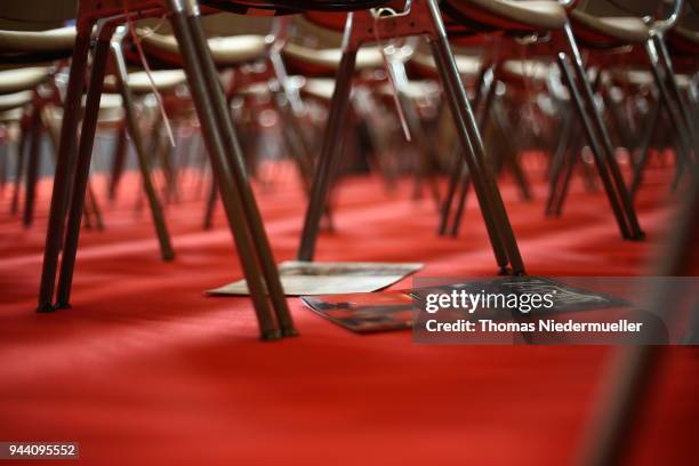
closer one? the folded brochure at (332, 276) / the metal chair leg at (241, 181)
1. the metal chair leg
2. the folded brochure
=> 1.
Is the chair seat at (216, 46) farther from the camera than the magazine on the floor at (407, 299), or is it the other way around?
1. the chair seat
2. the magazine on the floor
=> 1.
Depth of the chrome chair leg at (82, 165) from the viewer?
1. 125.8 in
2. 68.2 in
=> 2.
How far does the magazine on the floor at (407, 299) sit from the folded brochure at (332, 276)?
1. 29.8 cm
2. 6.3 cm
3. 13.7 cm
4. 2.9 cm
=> 1.
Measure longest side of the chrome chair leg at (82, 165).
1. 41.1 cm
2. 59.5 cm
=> 1.
